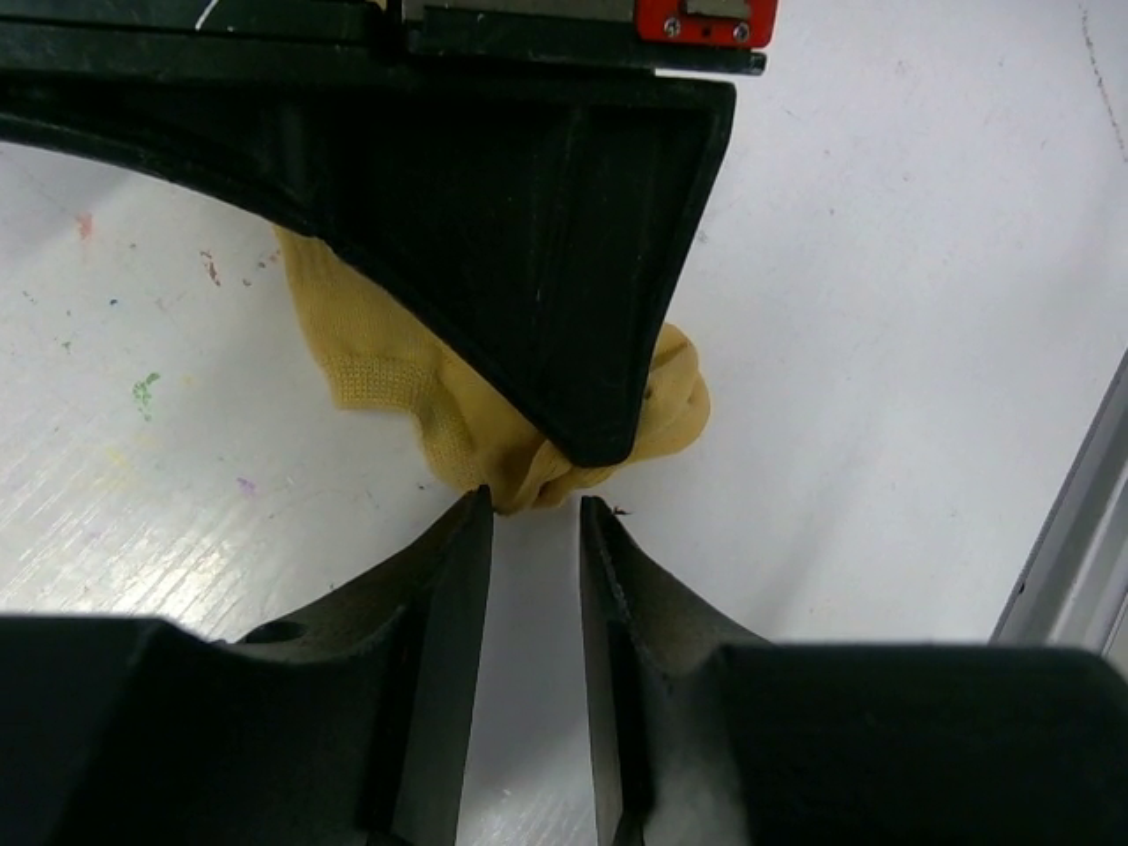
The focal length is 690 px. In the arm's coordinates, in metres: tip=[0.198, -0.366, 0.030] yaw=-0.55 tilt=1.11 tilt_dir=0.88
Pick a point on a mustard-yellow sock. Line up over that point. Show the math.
Mustard-yellow sock: at (378, 362)
Spot straight below the gripper: (524, 513)
Offset right in the image ≈ -0.035 m
Offset up in the image ≈ 0.032 m
Image right, in the arm's axes = (cos(yaw), sin(yaw)) = (cos(-0.55), sin(-0.55)) = (0.853, -0.523)
Image up, in the arm's axes = (-sin(yaw), cos(yaw)) = (0.523, 0.853)
Move = offset right × image right + offset up × image up = -0.035 × (0.853, -0.523) + 0.032 × (0.523, 0.853) = (-0.013, 0.046) m
Goal = tip + move = (0.198, -0.366) + (-0.013, 0.046) = (0.185, -0.320) m
Length of the move = √((-0.013)² + 0.046²) = 0.048 m
Lined up already (within 0.02 m)? 0.048 ≥ 0.02, so no
